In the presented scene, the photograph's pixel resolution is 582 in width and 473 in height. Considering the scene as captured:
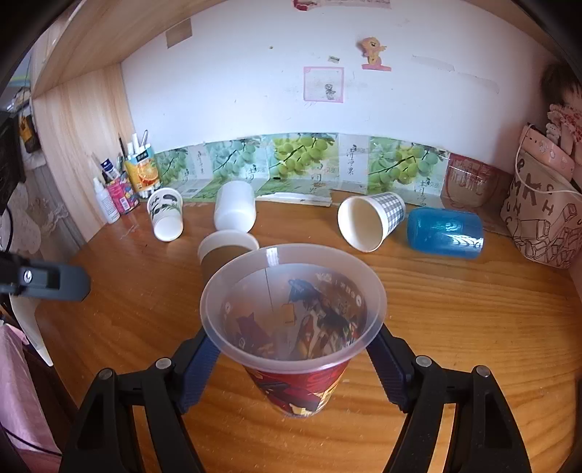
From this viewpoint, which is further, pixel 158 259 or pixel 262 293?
pixel 158 259

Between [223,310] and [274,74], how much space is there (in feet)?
1.38

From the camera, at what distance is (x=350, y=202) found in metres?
0.27

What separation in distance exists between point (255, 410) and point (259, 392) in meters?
0.02

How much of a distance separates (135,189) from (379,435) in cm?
69.5

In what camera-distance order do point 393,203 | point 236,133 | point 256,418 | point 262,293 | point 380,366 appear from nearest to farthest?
1. point 380,366
2. point 262,293
3. point 256,418
4. point 393,203
5. point 236,133

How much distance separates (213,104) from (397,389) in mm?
540

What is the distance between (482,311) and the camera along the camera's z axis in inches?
7.68

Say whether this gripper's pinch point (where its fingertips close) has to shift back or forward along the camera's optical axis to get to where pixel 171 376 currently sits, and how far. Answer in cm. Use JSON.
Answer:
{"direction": "back", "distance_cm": 6.3}

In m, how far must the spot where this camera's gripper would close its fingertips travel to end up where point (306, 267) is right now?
0.03

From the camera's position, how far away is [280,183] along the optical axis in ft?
1.48

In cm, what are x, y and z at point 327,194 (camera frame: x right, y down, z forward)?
(6.1, -11.3, 39.9)

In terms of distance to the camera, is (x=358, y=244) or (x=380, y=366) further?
(x=358, y=244)

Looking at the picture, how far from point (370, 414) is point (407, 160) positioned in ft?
1.33

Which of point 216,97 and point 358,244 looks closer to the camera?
point 358,244

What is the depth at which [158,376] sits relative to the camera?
63 mm

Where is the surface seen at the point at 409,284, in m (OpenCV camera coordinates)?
(0.137, 0.033, 0.242)

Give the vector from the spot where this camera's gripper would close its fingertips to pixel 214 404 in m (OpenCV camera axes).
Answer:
(-0.074, 0.098, 0.034)

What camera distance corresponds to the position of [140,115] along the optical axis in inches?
16.82

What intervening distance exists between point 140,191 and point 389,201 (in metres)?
0.59

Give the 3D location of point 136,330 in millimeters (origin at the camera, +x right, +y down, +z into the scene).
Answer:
(-199, 93, 222)

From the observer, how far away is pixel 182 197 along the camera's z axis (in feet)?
1.56

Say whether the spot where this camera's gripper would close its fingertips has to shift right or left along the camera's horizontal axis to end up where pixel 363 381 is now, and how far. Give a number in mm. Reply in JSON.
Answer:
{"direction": "right", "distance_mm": 60}

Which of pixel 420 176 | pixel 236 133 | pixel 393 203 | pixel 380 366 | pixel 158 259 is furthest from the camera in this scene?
pixel 236 133

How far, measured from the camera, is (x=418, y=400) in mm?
52

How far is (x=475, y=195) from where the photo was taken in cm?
33.9

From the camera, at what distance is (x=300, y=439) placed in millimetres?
138
